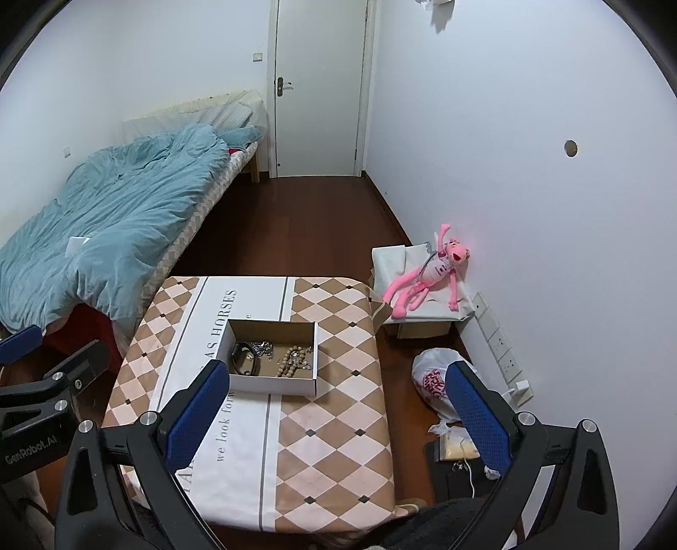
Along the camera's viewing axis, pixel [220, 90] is 168 cm out.
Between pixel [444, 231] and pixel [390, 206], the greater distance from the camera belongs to pixel [390, 206].
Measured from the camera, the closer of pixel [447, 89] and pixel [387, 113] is pixel [447, 89].
